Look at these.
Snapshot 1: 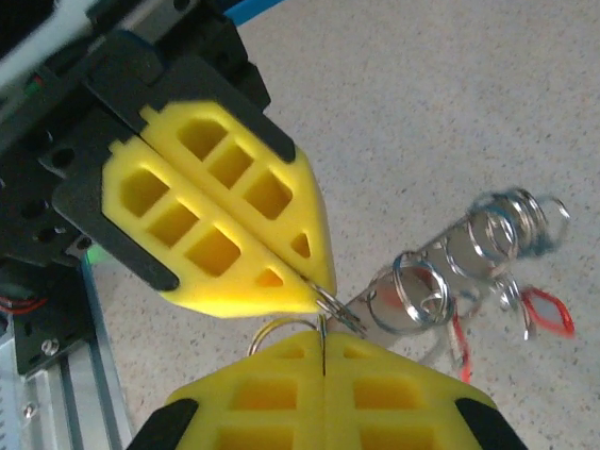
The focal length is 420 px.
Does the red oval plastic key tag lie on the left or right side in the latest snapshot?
right
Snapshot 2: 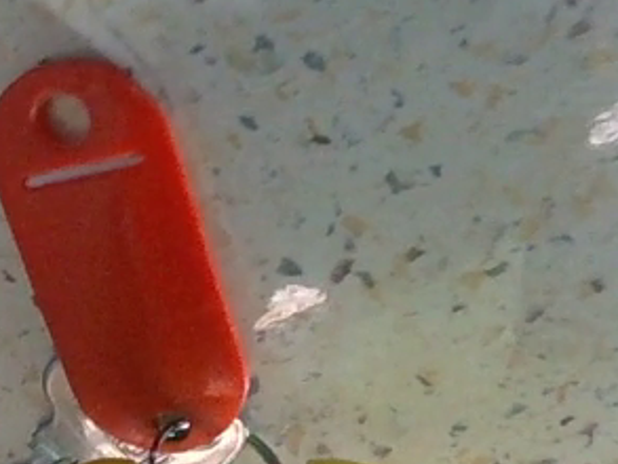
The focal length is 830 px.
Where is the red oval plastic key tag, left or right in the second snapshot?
left
